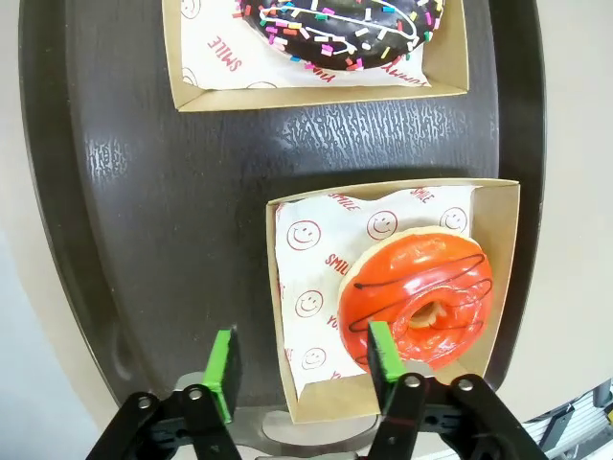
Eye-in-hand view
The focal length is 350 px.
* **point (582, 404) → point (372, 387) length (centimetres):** 72.2
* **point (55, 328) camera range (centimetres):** 20.9
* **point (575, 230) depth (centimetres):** 21.2
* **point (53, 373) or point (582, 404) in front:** point (53, 373)
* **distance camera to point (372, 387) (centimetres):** 21.7
